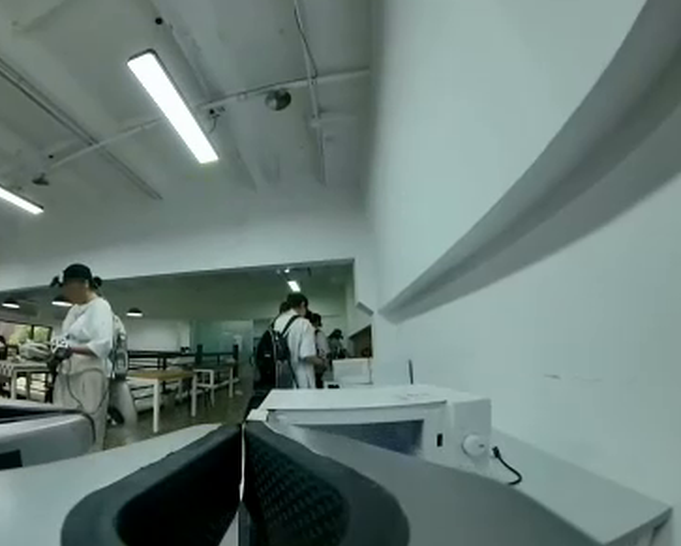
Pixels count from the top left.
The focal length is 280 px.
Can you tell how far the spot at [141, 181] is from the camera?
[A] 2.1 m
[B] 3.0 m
[B]

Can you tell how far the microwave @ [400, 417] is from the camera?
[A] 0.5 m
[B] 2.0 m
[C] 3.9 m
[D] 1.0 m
[A]

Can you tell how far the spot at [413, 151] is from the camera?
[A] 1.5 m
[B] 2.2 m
[A]

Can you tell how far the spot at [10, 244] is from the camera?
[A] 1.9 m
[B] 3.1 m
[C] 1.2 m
[B]

